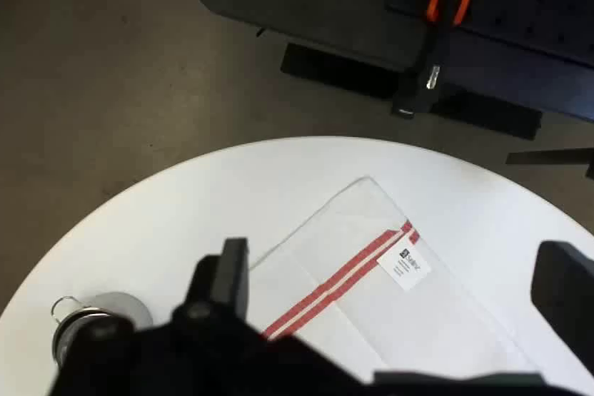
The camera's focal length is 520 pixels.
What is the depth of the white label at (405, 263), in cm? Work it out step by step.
Actual size ≈ 5.1 cm
Opposite edges: (391, 247), (420, 279)
Size in the image = √((420 − 391)² + (279 − 247)²) = 43 px
Depth = focal length × actual size ÷ size in the image = 520 × 5.1 ÷ 43 = 61.7 cm
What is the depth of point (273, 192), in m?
0.613
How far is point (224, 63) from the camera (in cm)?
142.2
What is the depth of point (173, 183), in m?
0.621
